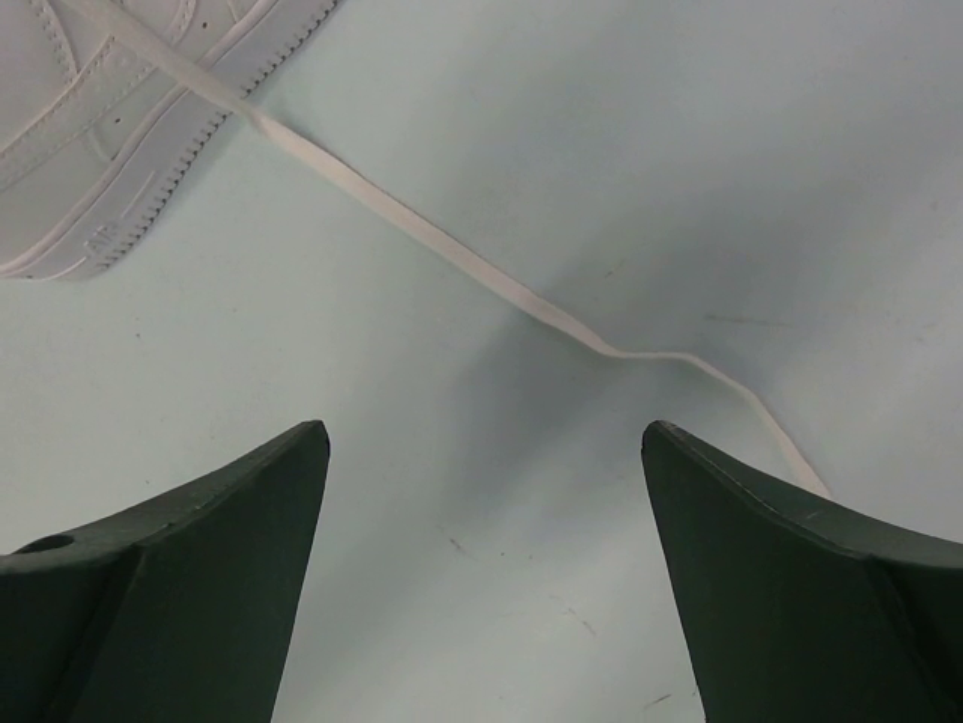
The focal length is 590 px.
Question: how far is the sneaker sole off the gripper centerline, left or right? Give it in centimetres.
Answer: left 15.4

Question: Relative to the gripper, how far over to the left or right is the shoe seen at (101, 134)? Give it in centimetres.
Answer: left 12.6

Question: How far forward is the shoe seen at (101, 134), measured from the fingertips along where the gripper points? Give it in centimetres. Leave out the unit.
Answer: 9.8

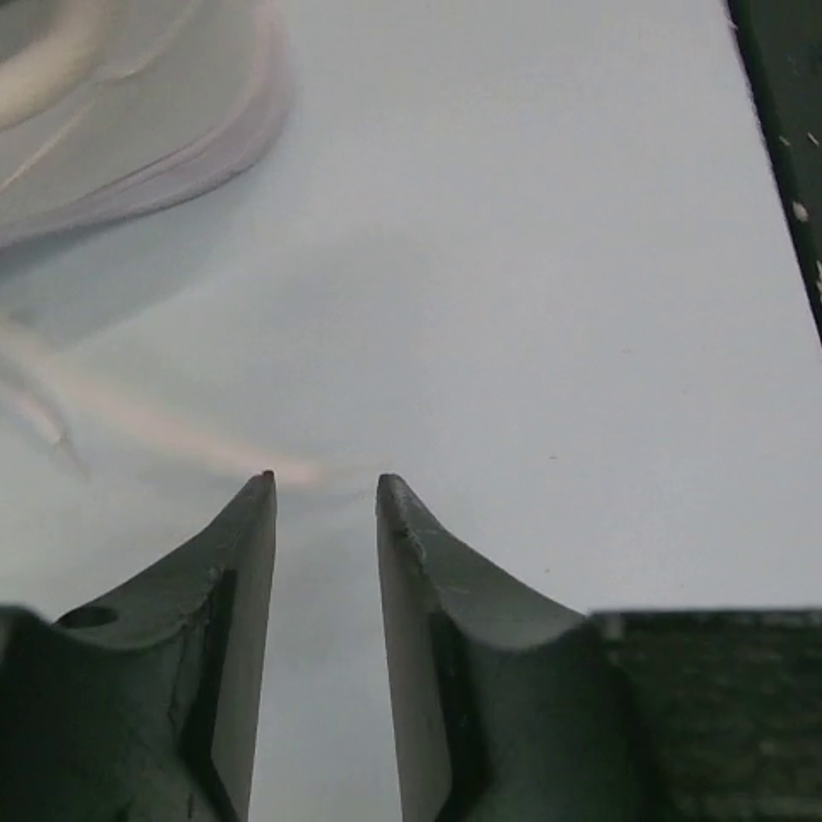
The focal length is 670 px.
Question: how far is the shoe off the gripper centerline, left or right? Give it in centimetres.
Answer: left 5.7

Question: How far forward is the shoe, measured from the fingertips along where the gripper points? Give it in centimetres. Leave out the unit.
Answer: 5.1

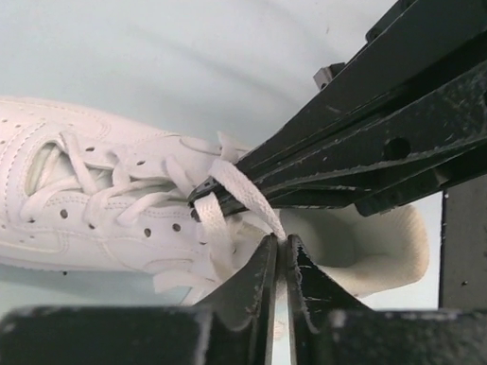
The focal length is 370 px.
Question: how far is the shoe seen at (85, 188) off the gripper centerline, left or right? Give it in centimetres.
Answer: left 8.9

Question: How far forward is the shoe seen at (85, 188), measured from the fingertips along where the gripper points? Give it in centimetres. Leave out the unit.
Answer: 3.0

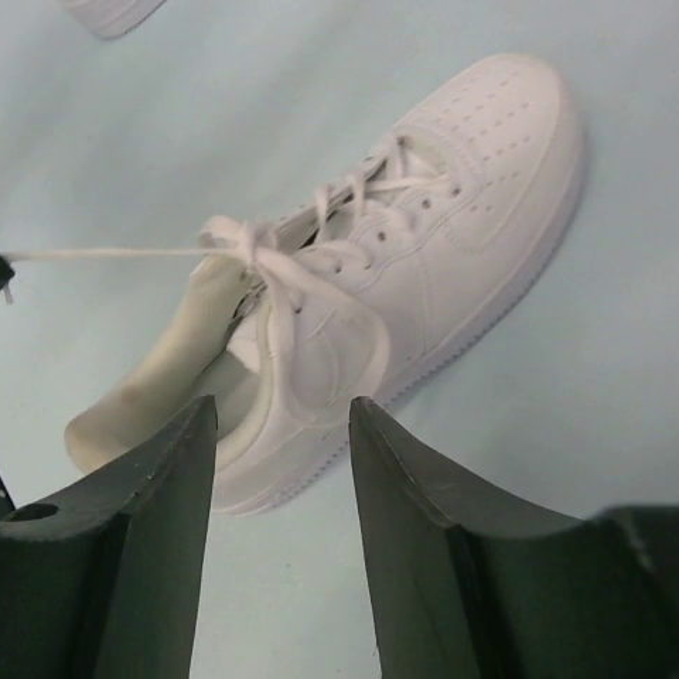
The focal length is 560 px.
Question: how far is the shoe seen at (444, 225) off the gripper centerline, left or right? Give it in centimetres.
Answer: right 7.0

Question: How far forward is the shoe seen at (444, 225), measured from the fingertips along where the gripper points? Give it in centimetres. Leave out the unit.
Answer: 10.9

